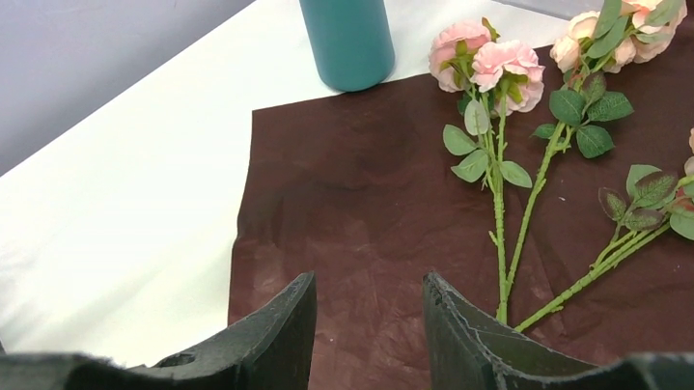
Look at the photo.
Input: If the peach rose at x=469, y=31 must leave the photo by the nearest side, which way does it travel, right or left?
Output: right
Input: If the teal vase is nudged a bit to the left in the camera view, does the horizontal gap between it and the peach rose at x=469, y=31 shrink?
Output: no
